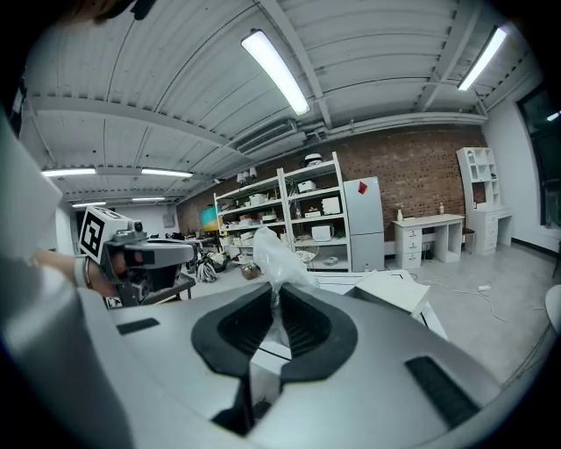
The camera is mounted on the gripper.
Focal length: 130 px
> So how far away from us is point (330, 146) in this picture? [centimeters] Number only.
246.6
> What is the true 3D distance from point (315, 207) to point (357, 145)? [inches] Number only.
60.9
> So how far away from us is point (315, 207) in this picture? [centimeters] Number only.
272.7
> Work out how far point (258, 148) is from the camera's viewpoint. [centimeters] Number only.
258.8
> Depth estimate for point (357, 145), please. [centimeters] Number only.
221.5
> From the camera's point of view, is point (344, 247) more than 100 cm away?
yes
